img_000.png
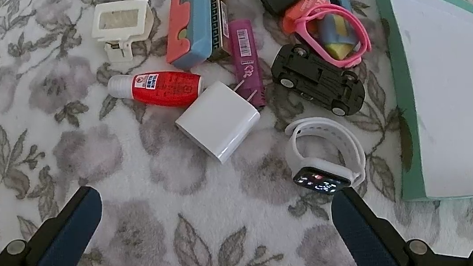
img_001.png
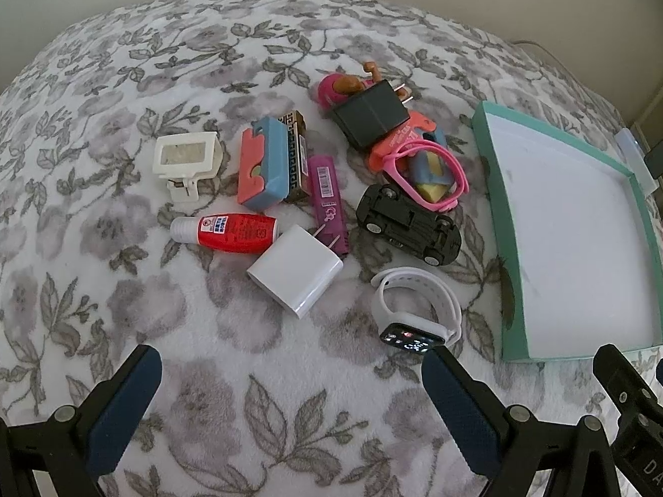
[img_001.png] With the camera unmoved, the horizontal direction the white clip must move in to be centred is right.
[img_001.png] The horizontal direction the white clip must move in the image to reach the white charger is right.
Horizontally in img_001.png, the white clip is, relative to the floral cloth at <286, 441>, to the left.
